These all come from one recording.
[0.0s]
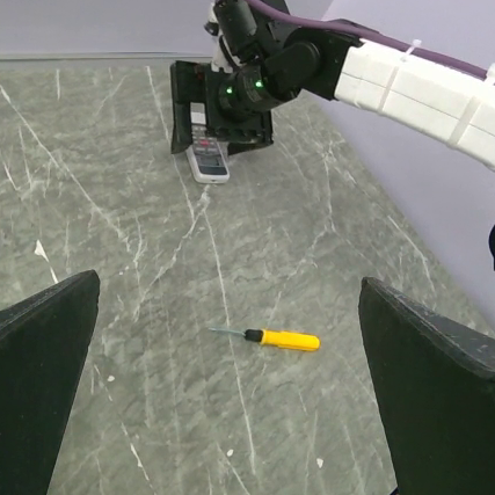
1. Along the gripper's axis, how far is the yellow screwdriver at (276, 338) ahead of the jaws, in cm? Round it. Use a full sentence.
The forward offset of the yellow screwdriver at (276, 338) from the gripper's fingertips along the tool axis is 17 cm.
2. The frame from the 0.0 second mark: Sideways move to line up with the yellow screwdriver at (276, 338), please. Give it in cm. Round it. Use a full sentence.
Laterally, the yellow screwdriver at (276, 338) lies away from the gripper tips by 4 cm to the right.
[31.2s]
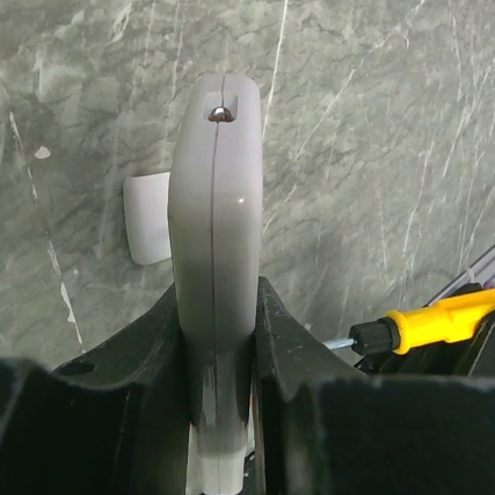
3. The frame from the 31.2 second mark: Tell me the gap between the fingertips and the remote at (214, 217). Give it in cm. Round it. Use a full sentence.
Measured from the fingertips, the remote at (214, 217) is 7 cm away.
